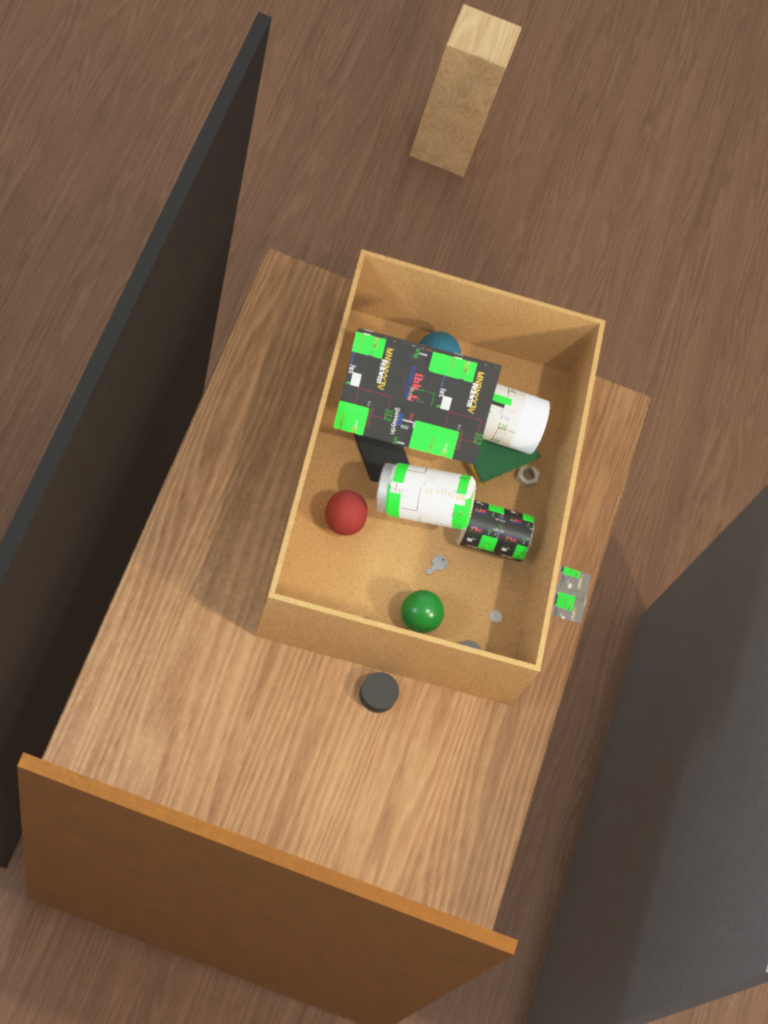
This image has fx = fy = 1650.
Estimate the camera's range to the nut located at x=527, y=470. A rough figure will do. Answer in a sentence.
The estimated depth of the nut located at x=527, y=470 from the camera is 9 feet.
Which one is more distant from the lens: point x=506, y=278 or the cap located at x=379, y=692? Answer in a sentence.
Measured from the camera, the farther of point x=506, y=278 and the cap located at x=379, y=692 is point x=506, y=278.
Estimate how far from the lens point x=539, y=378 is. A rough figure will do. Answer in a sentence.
From where the picture was taken, point x=539, y=378 is about 9 feet away.
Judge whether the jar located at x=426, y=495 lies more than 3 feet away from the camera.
yes
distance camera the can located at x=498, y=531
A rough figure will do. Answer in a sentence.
The range from the camera to the can located at x=498, y=531 is 8 feet.
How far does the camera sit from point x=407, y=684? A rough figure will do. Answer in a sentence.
From the look of it, point x=407, y=684 is 8 feet from the camera.
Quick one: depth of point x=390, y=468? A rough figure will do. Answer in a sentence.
The distance from the camera to point x=390, y=468 is 8 feet.
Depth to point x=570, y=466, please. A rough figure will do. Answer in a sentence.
Point x=570, y=466 appears at a camera distance of 8 feet.
